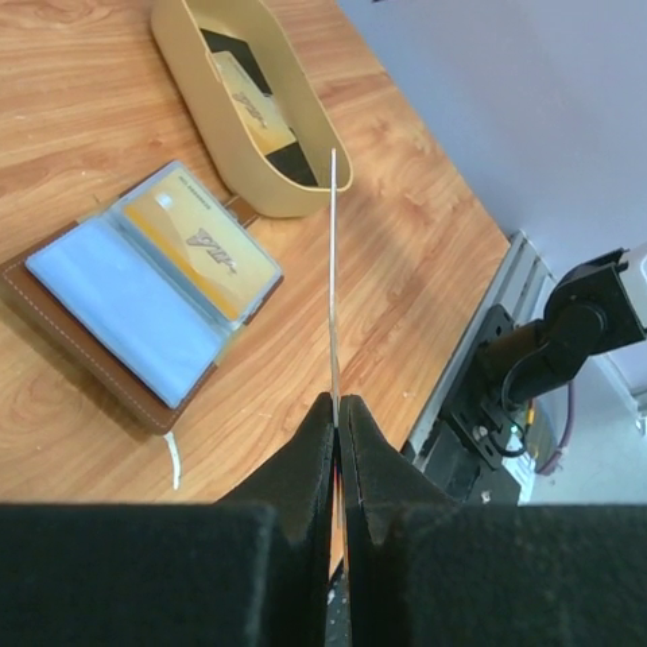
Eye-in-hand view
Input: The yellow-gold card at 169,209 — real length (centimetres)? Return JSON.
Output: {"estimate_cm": 9.4}
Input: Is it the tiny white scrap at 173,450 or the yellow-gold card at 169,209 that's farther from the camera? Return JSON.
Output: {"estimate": "yellow-gold card"}
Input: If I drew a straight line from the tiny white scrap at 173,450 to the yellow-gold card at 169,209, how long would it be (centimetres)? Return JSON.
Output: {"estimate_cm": 13.6}
